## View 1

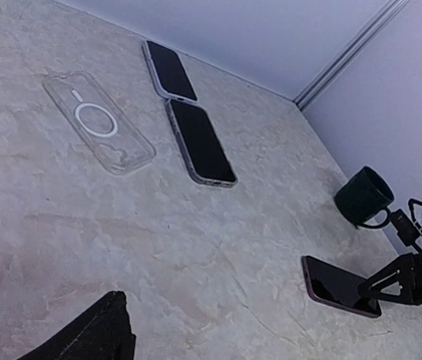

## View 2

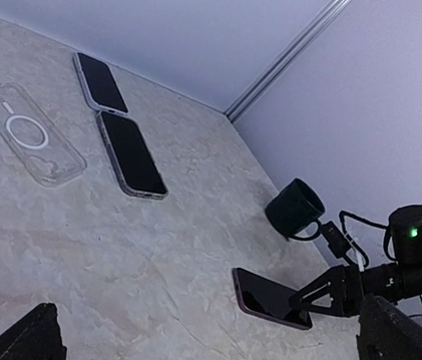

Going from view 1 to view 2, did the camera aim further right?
Yes

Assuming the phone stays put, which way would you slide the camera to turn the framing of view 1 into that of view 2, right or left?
Right

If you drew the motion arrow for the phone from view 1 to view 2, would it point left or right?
Left

